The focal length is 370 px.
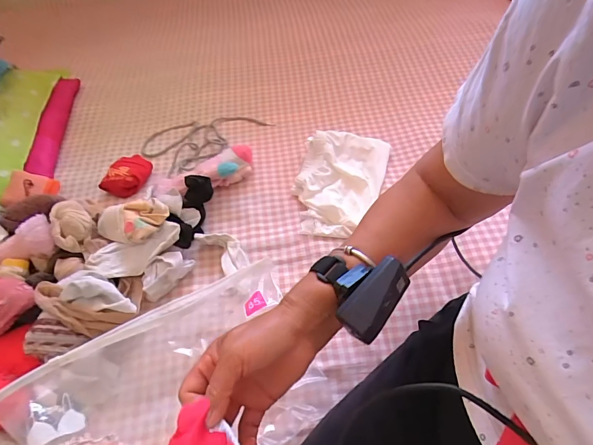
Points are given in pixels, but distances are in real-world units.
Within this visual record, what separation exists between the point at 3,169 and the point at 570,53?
83.1 cm

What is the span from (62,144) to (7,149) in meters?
0.093

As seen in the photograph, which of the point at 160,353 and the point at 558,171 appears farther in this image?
the point at 160,353

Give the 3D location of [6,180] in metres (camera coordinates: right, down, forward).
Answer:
(-0.519, -0.075, 0.670)

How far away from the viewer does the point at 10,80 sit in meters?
0.806

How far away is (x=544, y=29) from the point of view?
18.7cm

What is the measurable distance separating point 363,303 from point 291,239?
0.334 metres

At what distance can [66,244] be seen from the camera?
54.8 centimetres

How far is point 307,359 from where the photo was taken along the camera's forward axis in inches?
12.97

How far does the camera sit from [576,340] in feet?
0.619

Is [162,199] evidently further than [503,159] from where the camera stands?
Yes

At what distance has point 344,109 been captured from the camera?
0.957 m

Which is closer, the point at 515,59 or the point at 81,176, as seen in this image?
the point at 515,59

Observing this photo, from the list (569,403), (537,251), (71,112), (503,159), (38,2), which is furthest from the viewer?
(38,2)

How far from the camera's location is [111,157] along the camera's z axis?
777 mm

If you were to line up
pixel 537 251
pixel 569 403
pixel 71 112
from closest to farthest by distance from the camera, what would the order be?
pixel 569 403
pixel 537 251
pixel 71 112

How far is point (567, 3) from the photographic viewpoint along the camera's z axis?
0.569 feet

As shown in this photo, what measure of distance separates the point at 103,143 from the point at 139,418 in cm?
56.8

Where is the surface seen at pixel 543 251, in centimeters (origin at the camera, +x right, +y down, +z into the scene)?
(14.0, 1.6, 21.1)

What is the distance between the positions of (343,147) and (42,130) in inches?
24.01

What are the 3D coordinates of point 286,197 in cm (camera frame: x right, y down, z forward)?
(-1.8, -4.6, 68.7)

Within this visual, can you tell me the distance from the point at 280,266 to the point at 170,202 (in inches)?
8.70

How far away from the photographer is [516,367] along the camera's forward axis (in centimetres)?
21.3
